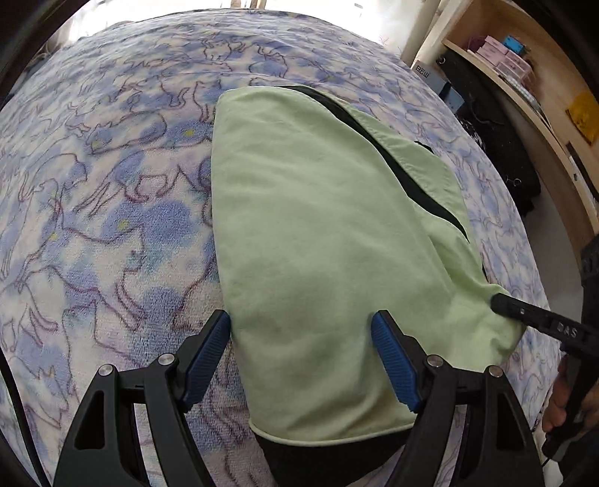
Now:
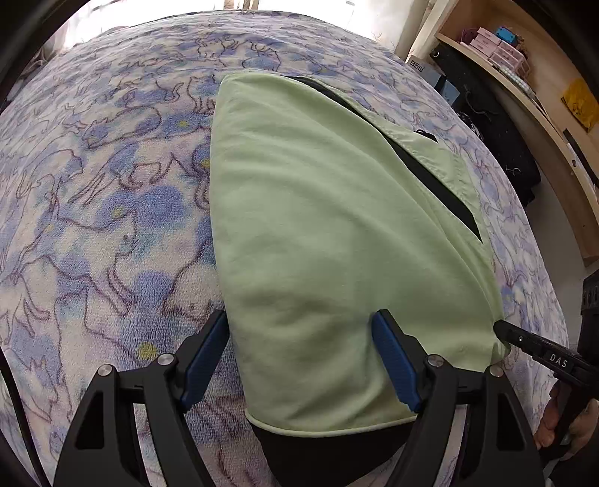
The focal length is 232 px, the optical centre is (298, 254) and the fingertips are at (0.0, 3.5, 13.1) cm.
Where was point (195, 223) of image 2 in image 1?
[203, 241]
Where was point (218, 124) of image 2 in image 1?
[217, 144]
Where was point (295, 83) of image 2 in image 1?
[296, 96]
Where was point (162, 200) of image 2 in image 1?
[169, 216]
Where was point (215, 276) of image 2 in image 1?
[221, 291]
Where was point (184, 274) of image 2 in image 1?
[193, 291]
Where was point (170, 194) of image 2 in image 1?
[177, 210]
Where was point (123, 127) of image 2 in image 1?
[128, 133]
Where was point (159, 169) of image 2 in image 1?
[165, 182]
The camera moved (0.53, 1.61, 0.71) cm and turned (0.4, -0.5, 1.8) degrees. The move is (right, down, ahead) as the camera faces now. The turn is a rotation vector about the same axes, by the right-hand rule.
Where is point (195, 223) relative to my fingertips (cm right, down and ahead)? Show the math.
In image 1: (203, 241)
Lens distortion: small
Without the rotation = (203, 241) rotated by (-0.4, 0.5, -1.8) degrees = (205, 246)
Shift in y = 246 - 223 = 23 px
Pixels from centre = 246 - 254 = -8 px
Depth = (focal length × move down - pixels from centre × move ahead) / shift = (232 × 1.61 - (-8) × 0.71) / 23 = (373.52 - (-5.68)) / 23 = 379.2 / 23 = 16.5 cm
Right of the camera ≈ -7.9 cm
Down from the camera ≈ -2.3 cm
Offset = (right, down, depth) - fingertips = (-7.9, -2.3, 16.5) - (0.0, 3.5, 13.1) = (-7.9, -5.8, 3.4) cm
Between the fingers? no
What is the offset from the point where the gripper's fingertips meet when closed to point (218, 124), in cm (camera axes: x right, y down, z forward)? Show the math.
In image 1: (217, 144)
Lens distortion: too large to triangulate
Depth by eye ≈ 14.6 cm
Right of the camera ≈ -6.0 cm
Down from the camera ≈ -9.6 cm
Offset = (right, down, depth) - fingertips = (-6.0, -9.6, 14.6) - (0.0, 3.5, 13.1) = (-6.0, -13.1, 1.5) cm
Between the fingers? no
